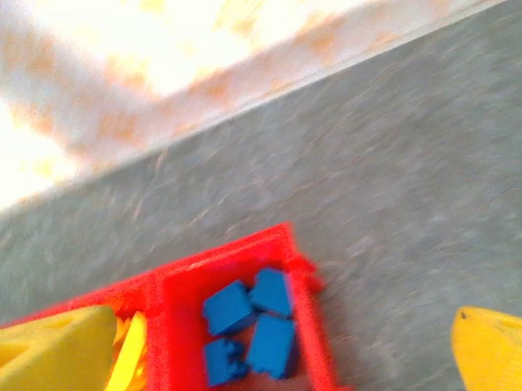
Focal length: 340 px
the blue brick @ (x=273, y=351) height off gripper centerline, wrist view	down 152 millimeters
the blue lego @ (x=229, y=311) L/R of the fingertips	left
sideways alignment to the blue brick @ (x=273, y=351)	left 8 millimeters
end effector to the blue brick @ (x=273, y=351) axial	115 millimeters
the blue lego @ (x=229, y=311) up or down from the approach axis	down
